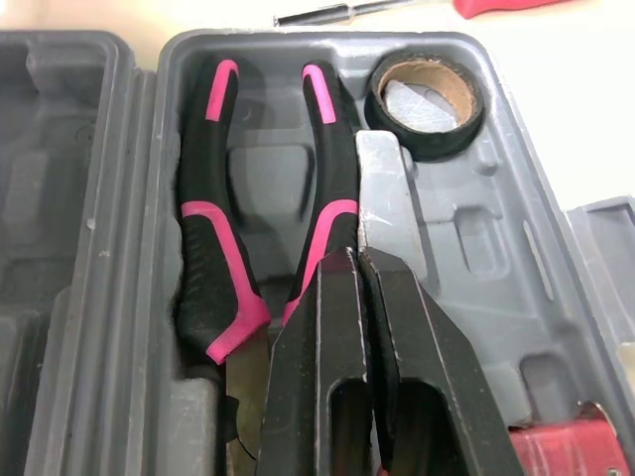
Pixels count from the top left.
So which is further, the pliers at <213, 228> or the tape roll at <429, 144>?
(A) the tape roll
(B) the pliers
(A) the tape roll
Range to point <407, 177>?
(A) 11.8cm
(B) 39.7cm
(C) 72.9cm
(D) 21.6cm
(A) 11.8cm
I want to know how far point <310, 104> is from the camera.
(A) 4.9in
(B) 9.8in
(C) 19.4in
(A) 4.9in
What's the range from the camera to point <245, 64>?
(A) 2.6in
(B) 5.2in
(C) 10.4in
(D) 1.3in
(B) 5.2in
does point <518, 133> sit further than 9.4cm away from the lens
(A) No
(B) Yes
(B) Yes
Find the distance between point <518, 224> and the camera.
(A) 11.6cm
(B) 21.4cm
(A) 11.6cm
